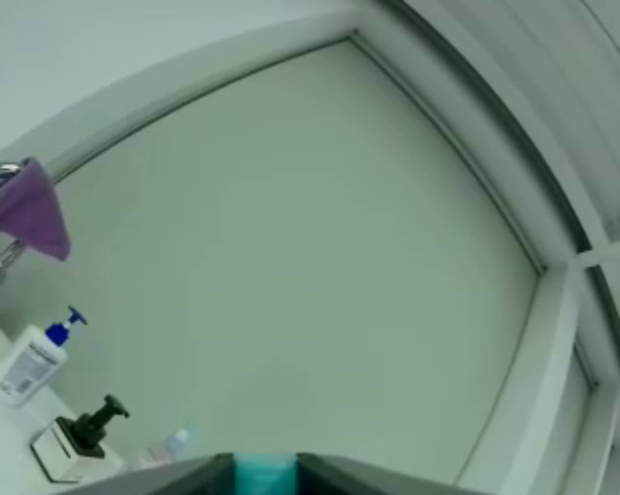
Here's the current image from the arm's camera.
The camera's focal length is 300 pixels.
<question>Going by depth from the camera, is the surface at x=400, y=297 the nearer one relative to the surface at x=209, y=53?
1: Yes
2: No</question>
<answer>2</answer>
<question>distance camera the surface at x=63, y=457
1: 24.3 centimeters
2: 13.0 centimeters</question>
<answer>1</answer>
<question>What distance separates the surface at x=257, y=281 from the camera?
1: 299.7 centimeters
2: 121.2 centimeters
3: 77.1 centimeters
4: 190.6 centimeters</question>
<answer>3</answer>
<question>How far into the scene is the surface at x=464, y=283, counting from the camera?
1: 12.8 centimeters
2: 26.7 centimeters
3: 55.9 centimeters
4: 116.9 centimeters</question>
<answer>4</answer>
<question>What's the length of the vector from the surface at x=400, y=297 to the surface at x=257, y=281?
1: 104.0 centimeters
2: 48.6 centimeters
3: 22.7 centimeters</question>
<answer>2</answer>
